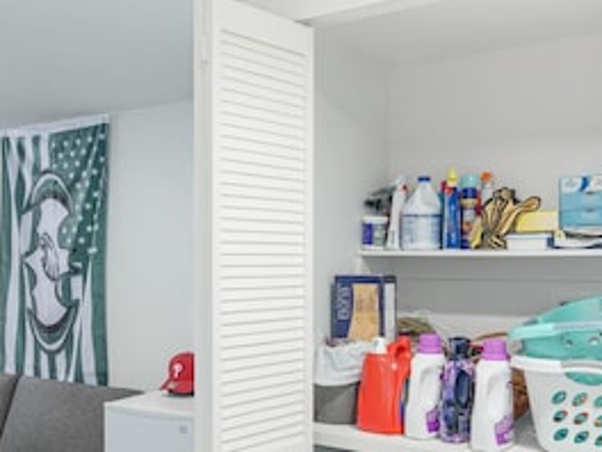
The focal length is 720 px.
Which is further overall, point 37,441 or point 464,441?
point 37,441

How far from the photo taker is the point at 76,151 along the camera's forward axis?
13.0 ft

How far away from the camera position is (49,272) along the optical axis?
404cm

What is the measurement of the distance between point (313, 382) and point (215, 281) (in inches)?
21.8

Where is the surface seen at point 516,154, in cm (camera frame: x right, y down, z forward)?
(77, -24, 268)

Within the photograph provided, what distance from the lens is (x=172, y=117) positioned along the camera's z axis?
370 cm

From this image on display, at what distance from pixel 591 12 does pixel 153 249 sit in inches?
89.7

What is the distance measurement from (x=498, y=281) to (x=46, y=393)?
240 cm

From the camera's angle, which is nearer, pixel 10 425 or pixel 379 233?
pixel 379 233

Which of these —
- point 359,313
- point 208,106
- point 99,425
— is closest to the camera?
point 208,106

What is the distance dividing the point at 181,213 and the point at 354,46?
138 cm

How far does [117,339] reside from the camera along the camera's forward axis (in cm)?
382

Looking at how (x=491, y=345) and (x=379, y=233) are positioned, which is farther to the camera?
(x=379, y=233)

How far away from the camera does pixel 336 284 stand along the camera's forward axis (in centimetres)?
248

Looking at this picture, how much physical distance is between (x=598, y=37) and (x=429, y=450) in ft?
4.96

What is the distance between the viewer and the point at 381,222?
2.64 meters

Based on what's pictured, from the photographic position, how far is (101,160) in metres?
3.86

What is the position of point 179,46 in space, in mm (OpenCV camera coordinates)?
(-456, -649, 2771)

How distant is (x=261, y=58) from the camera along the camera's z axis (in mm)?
2004

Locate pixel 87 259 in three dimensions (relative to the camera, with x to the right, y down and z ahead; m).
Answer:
(-1.16, 0.19, 3.90)

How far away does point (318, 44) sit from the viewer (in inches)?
99.6

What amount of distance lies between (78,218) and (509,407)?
2.69m

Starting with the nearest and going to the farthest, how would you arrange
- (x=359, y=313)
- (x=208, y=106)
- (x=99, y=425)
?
(x=208, y=106) → (x=359, y=313) → (x=99, y=425)
